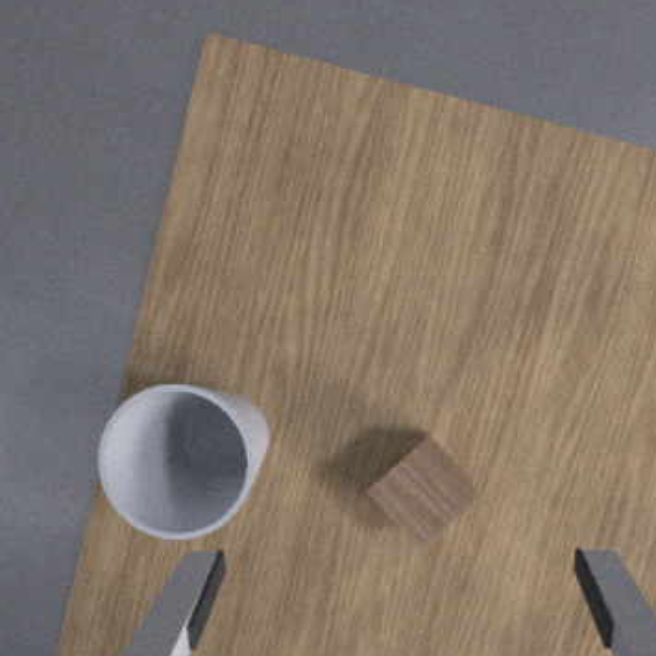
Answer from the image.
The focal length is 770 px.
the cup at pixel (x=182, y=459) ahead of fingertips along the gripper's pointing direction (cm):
26
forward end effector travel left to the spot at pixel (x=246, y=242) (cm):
31
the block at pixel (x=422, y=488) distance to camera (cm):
41
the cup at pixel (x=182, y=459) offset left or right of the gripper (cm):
left by 12
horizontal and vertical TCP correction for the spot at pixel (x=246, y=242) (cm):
left by 9; up by 2
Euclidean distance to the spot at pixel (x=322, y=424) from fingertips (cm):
29
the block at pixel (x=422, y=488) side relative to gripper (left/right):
right
